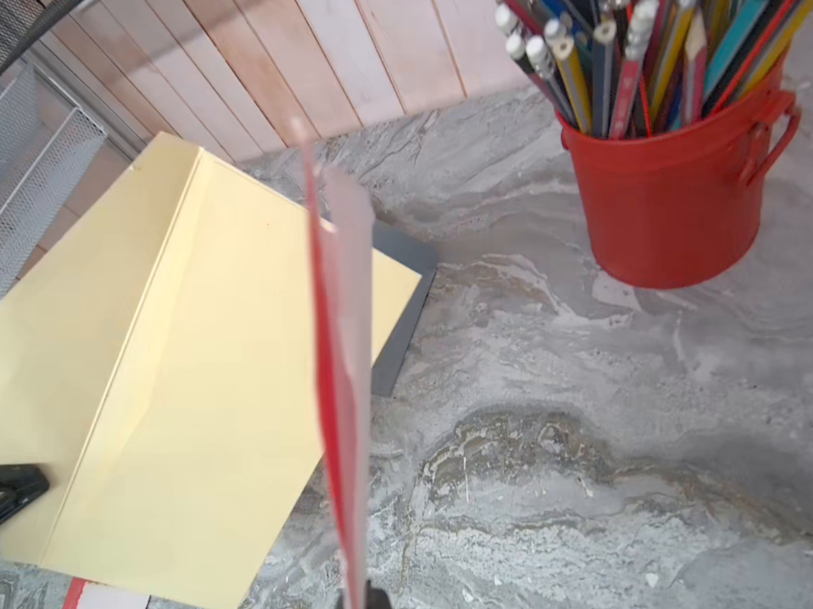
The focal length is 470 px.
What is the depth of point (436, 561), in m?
0.295
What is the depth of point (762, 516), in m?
0.224
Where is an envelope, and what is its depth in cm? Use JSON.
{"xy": [135, 369], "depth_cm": 20.6}
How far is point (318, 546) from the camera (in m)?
0.344
